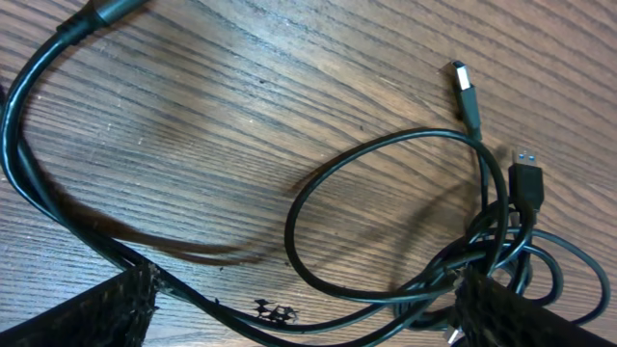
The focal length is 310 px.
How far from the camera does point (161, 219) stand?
148 millimetres

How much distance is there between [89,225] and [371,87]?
0.488 ft

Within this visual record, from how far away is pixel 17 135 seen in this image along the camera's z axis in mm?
120

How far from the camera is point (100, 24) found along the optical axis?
0.11 m

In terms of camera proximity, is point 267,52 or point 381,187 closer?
point 267,52

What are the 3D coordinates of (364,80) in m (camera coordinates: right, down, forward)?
(0.028, -0.048, 0.160)

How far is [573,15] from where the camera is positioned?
0.625 feet

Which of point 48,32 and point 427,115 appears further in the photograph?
point 427,115

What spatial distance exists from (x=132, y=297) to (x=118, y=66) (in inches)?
3.58

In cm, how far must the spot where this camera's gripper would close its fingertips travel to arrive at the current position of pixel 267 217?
7.4

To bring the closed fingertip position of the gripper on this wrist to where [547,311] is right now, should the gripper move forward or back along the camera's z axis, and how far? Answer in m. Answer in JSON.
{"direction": "back", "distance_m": 0.028}

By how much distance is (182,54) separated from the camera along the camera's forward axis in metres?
0.13

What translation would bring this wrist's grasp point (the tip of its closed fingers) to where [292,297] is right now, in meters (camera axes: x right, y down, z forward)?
(-0.009, 0.040, 0.091)

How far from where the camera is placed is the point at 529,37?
0.18 metres

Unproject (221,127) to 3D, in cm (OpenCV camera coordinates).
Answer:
(-4.1, -2.1, 14.4)

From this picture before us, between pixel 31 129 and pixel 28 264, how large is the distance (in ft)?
0.20

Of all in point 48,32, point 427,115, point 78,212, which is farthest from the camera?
point 427,115

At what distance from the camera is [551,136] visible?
0.710ft

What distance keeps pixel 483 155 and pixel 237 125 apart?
0.14m

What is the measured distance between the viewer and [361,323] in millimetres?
211

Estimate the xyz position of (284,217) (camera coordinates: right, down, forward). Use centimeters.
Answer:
(-1.3, 2.3, 16.9)

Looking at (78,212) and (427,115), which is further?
(427,115)

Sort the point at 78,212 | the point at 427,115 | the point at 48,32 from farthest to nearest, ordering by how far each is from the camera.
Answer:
the point at 427,115
the point at 78,212
the point at 48,32

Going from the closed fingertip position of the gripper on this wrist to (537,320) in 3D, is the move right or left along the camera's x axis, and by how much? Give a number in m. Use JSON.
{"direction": "right", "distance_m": 0.048}

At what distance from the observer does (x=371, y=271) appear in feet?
0.66

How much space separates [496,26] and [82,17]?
200mm

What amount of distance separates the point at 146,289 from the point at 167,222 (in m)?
0.06
